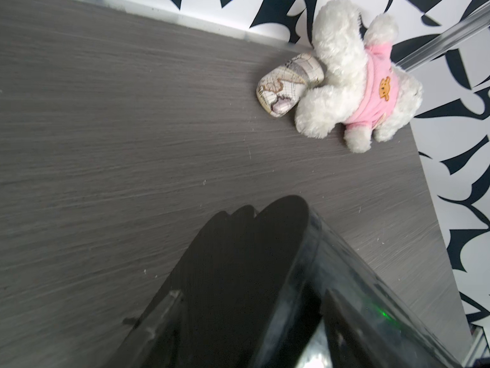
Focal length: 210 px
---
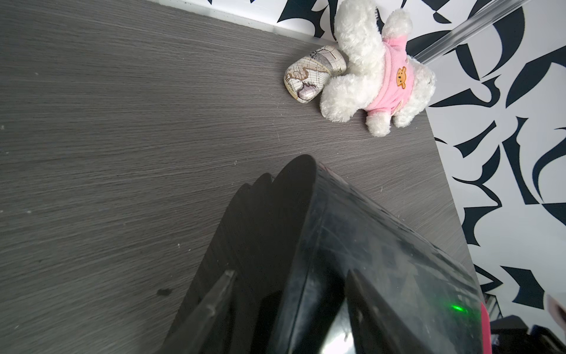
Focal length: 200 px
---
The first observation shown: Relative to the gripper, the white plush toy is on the right.
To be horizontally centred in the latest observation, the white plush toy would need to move left.
